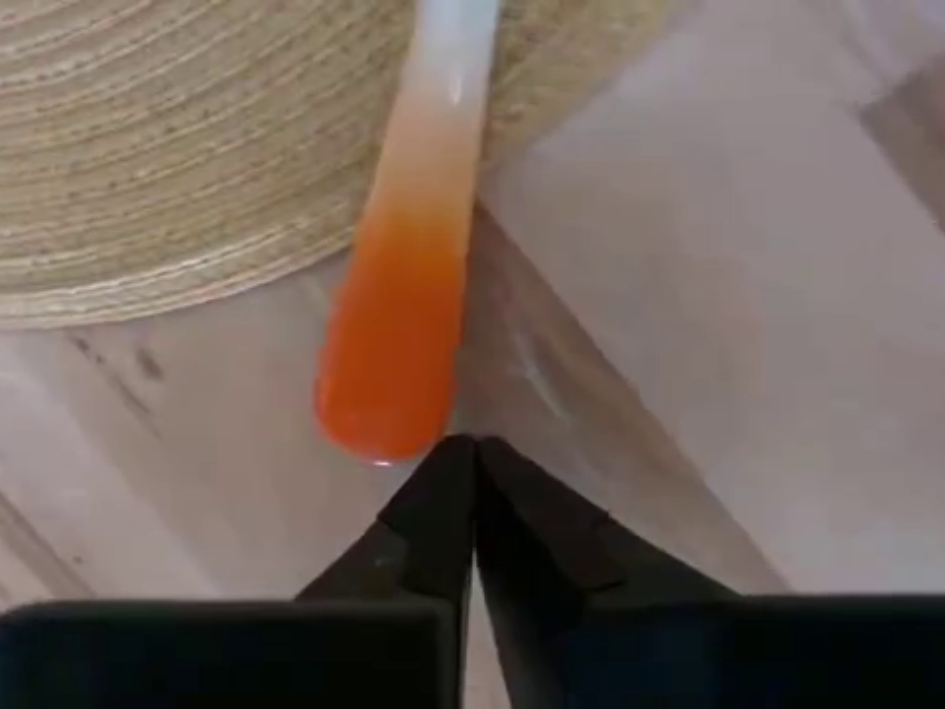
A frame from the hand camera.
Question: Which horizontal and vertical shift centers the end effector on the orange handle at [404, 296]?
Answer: 1.2 centimeters to the left, 3.3 centimeters up

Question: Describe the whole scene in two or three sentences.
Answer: A smooth, elongated object that fades from white to orange lies partly on a round, tan woven mat and partly on a pale wooden-looking surface. The black fingers of a gripper reach in from the bottom, with their tips close to the object's rounded orange end.

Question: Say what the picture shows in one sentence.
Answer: A black gripper is near the orange end of a long white-to-orange object that rests across the edge of a woven mat on a light wood-look surface.

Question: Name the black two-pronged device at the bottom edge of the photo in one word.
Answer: Gripper

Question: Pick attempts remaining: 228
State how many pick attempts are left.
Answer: 228 pick attempts

